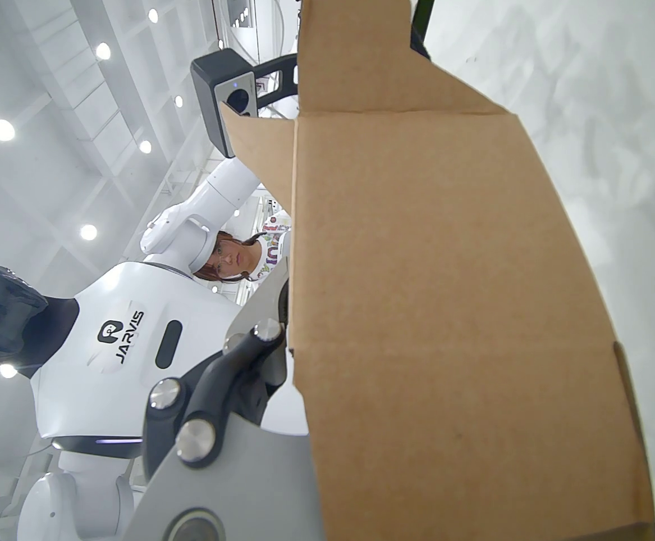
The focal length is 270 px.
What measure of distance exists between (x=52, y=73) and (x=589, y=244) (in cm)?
552.3

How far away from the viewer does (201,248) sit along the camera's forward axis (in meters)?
0.536

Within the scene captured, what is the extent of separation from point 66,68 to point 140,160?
5.562ft

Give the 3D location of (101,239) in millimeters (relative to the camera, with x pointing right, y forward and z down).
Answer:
(-3748, 4006, -507)

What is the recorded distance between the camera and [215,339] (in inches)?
16.46

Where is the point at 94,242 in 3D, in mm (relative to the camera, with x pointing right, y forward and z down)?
(-3780, 3898, -431)

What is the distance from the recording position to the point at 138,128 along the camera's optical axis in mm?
4412

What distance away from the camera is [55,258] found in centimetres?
339.0

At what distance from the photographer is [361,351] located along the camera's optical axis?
0.193ft

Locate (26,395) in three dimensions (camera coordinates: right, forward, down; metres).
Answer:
(-3.588, 2.723, 1.512)

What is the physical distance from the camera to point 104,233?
158.80 inches

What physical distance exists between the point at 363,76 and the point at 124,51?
19.224ft

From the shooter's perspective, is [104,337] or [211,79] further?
[104,337]

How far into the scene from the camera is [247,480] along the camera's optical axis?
5.1cm

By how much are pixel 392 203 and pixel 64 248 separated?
16.998 feet

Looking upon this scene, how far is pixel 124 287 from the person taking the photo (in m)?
0.386

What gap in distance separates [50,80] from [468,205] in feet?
18.240

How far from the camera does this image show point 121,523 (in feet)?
1.061

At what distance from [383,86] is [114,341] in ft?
1.387

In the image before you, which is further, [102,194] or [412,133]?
[102,194]

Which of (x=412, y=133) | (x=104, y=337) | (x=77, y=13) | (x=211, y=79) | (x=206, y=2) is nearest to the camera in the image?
(x=412, y=133)

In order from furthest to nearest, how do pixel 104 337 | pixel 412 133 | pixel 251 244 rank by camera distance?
pixel 251 244 → pixel 104 337 → pixel 412 133
